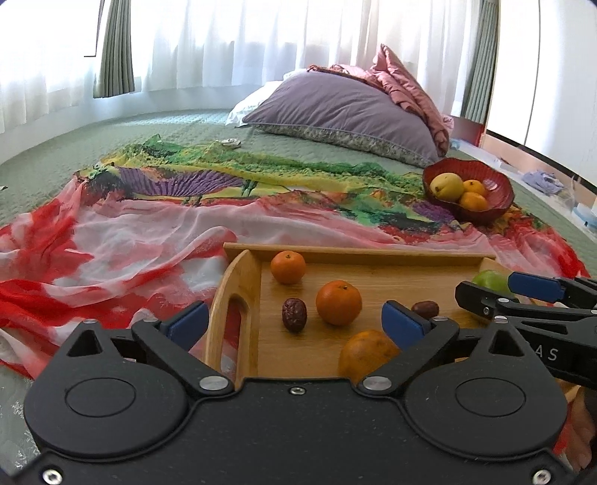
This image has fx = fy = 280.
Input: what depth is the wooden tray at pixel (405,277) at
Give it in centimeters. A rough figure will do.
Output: About 30 centimeters
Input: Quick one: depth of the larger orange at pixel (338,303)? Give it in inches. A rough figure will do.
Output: About 9 inches
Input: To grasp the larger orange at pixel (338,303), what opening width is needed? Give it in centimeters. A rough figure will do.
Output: About 4 centimeters
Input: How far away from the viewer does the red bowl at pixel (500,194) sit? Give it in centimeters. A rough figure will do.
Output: About 48 centimeters
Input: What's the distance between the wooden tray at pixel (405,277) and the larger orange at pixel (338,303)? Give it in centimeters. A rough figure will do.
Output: About 12 centimeters
